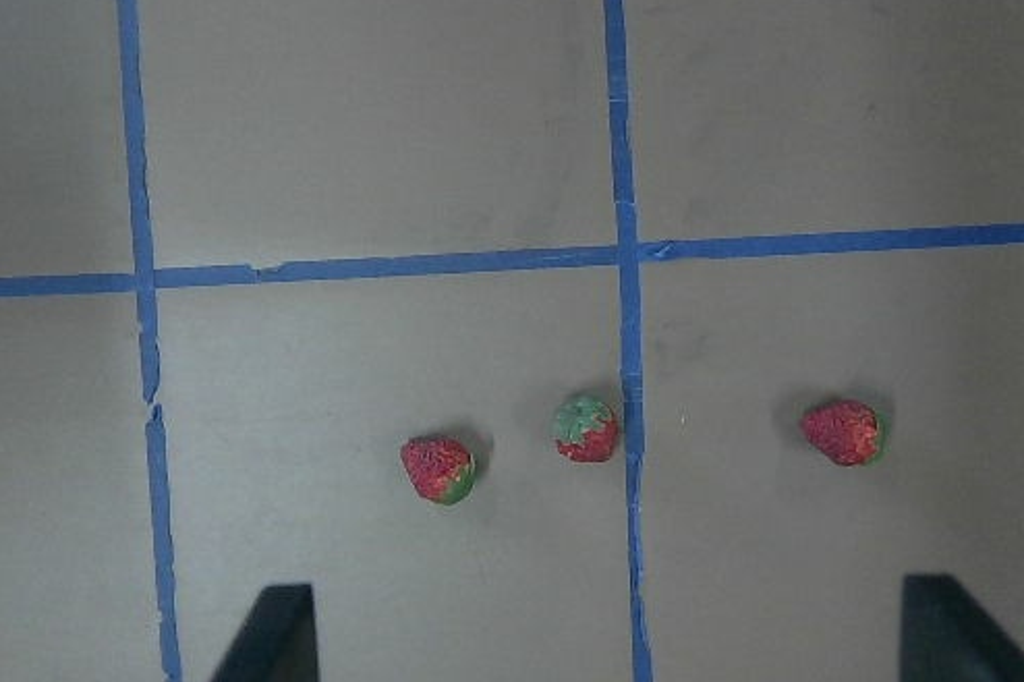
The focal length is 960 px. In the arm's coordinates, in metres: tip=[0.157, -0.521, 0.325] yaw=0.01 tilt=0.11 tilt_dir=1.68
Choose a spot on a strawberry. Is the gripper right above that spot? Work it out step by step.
Strawberry: at (583, 419)
Where the gripper would land: (568, 375)
Error right in the image ≈ 0.007 m
Error up in the image ≈ -0.019 m
Image right, in the arm's axes = (cos(yaw), sin(yaw)) = (cos(0.01), sin(0.01)) = (1.000, 0.010)
Image up, in the arm's axes = (-sin(yaw), cos(yaw)) = (-0.010, 1.000)
Move = error right * image right + error up * image up = 0.007 * (1.000, 0.010) + (-0.019) * (-0.010, 1.000) = (0.007, -0.019) m
Goal = tip + move = (0.157, -0.521) + (0.007, -0.019) = (0.164, -0.540) m
Length of the move = sqrt(0.007^2 + (-0.019)^2) = 0.02025 m
Lined up (within 0.02 m)? 0.02025 >= 0.02, so no
